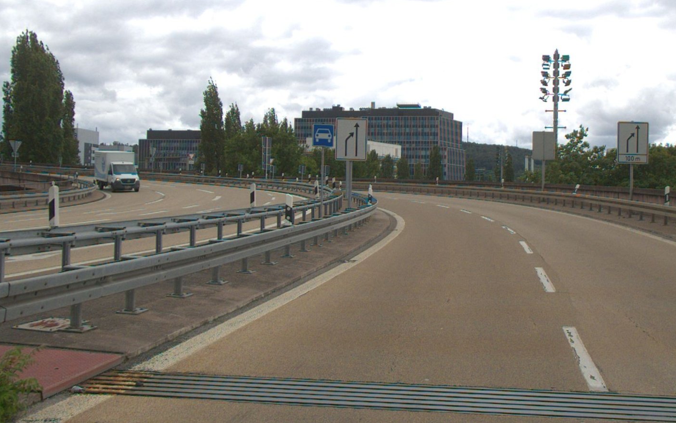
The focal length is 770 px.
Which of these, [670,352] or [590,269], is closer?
[670,352]

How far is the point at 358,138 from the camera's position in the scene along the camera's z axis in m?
30.7

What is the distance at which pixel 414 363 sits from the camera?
711cm

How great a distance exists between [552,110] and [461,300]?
220 ft

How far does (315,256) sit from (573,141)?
53289mm

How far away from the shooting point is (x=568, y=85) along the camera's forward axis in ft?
243

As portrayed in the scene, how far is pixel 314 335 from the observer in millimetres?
8325

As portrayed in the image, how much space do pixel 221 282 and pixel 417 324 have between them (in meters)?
3.76

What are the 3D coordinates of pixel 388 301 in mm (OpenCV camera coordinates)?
(702, 1182, 10748)

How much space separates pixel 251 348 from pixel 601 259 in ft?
34.5

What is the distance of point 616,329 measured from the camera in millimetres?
8718

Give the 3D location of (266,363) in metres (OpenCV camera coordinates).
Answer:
(-0.63, 1.30, 7.05)

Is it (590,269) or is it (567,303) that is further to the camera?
(590,269)

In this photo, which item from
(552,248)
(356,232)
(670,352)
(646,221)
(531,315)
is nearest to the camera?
(670,352)

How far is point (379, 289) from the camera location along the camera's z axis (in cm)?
1188

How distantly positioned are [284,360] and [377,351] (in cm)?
94

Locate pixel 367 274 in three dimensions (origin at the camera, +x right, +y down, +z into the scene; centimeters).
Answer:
(52, 107, 1378)

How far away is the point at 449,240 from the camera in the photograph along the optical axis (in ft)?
71.3

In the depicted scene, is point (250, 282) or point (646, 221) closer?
point (250, 282)

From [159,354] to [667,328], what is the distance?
5.62 metres

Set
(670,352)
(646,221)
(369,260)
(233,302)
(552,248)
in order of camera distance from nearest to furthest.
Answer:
(670,352)
(233,302)
(369,260)
(552,248)
(646,221)

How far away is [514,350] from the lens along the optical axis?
7.58m

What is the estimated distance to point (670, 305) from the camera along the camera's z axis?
406 inches
